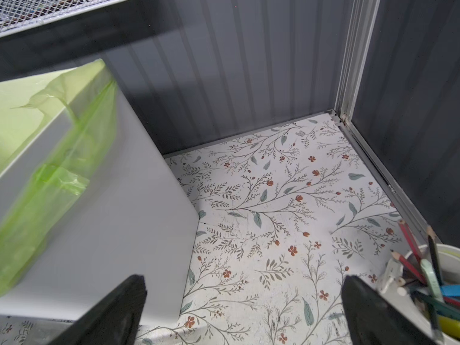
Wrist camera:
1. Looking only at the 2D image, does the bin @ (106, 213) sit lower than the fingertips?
no
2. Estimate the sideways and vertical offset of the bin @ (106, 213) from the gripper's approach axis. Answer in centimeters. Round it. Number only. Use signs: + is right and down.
[-14, 4]
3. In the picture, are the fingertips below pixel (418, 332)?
no
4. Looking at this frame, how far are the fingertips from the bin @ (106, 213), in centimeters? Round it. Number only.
18
